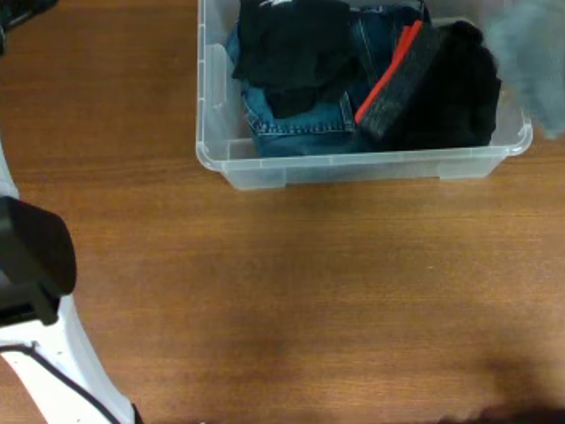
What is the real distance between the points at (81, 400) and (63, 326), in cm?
8.5
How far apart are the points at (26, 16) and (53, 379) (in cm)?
34.6
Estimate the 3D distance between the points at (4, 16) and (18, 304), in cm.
29.8
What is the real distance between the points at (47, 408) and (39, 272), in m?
0.170
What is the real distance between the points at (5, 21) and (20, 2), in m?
0.024
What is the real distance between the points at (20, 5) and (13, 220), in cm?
31.5
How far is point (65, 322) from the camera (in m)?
0.574
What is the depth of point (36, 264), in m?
0.502
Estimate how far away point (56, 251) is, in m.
0.539
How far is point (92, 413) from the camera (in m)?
0.625
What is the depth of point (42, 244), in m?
0.512
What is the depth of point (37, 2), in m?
0.716
